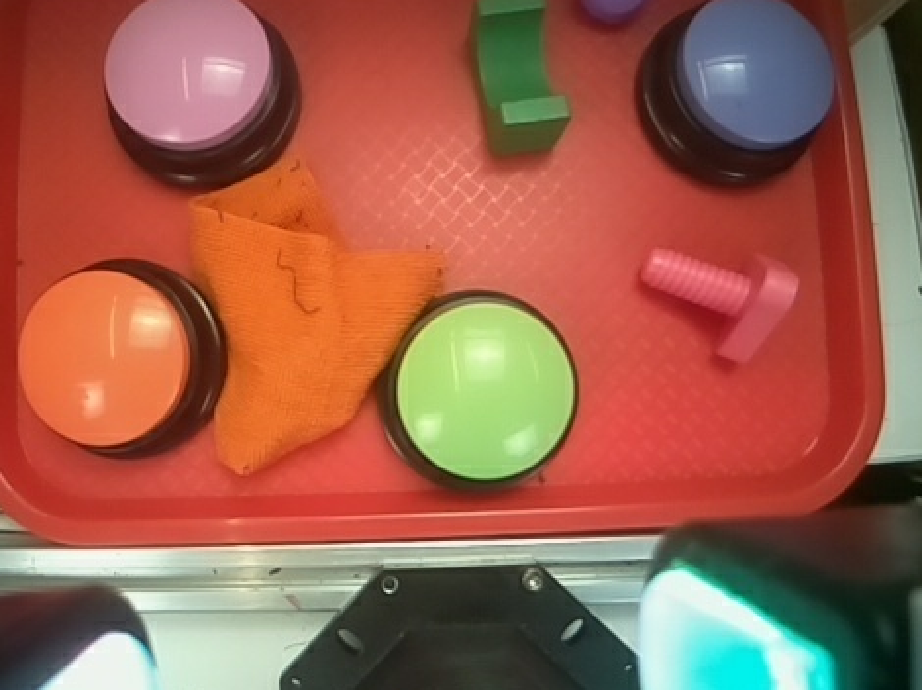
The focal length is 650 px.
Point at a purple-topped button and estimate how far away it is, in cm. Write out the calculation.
Position in the image: (738, 85)
Edge pixels: (686, 23), (822, 120)
Size in the image = sqrt((822 - 686)^2 + (120 - 23)^2) = 167 px
True size ≈ 7.2 cm
Distance from the camera = focal length * true size / size in the image = 650 * 7.2 / 167 = 28.0 cm
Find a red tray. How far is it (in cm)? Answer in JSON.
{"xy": [401, 485], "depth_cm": 29.0}
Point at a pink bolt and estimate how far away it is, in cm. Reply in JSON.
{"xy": [718, 291], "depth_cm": 27.7}
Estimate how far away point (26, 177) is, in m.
0.29
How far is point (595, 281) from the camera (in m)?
0.30
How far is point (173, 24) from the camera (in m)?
0.27
